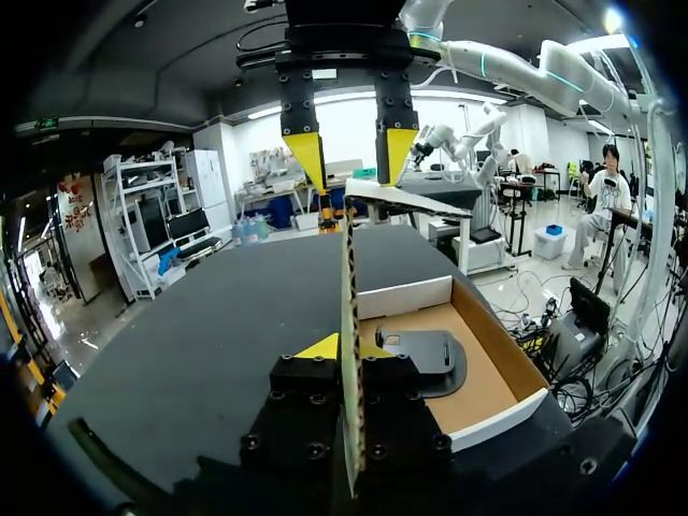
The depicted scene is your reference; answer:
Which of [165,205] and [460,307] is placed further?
[165,205]

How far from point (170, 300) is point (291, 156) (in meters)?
4.701

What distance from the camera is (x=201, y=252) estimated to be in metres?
1.283

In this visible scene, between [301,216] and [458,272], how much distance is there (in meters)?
3.919

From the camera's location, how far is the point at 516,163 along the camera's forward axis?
354.3 cm

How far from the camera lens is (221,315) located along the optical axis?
326 millimetres

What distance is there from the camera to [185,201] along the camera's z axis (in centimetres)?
311.3

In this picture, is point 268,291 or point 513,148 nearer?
point 268,291

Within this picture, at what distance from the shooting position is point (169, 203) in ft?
9.383

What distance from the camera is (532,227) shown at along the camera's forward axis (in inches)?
99.32

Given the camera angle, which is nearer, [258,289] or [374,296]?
[374,296]

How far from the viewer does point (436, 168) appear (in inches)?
151.51

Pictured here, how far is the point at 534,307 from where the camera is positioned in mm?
1130

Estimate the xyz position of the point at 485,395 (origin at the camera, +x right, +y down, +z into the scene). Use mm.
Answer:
(114, 116, 132)

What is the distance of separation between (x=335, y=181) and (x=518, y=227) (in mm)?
3400

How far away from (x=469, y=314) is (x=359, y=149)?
15.537ft

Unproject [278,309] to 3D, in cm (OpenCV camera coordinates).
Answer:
(-10.2, 8.7, 33.0)

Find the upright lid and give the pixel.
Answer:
(349,280)
